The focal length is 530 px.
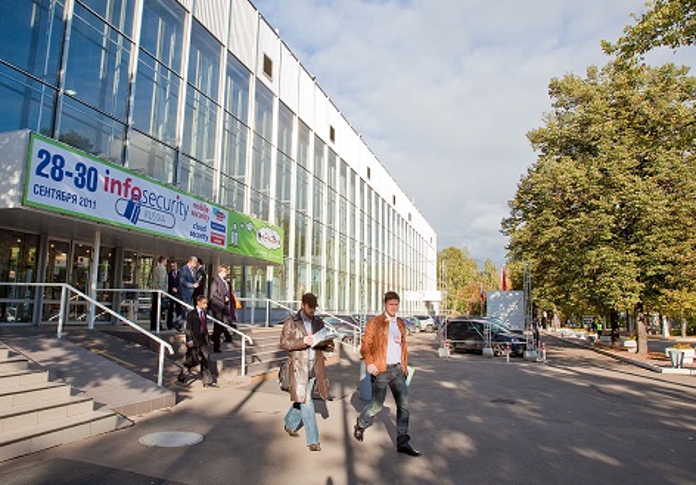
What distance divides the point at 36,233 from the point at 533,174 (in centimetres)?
2204

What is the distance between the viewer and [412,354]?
72.0 feet

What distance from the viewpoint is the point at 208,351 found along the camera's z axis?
1131cm

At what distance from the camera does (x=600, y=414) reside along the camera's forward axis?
944cm

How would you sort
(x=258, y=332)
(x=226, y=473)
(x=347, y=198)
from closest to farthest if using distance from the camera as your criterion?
(x=226, y=473) < (x=258, y=332) < (x=347, y=198)

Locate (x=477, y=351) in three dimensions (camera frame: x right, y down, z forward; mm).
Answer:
(5562, 4710, 23481)

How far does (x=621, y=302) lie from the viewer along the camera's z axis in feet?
73.3

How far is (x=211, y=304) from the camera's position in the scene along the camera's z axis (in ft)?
38.9

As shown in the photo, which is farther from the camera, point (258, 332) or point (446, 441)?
point (258, 332)

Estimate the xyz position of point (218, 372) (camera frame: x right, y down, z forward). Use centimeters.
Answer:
(-257, 257, 1057)

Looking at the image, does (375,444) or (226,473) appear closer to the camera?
(226,473)

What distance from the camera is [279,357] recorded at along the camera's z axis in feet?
44.7

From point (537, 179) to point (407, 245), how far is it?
95.5ft

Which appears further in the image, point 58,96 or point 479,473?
point 58,96

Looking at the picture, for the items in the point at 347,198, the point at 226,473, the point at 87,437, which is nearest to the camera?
the point at 226,473

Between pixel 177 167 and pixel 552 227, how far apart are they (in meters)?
17.1

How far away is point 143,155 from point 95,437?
33.9 feet

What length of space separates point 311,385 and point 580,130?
79.7 feet

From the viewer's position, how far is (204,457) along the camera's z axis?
19.5ft

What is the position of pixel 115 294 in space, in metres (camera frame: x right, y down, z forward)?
(-6.76, 1.49, 15.26)

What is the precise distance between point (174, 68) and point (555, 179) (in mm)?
17659

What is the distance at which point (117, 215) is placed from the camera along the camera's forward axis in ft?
38.4

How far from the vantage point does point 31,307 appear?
12.7 m
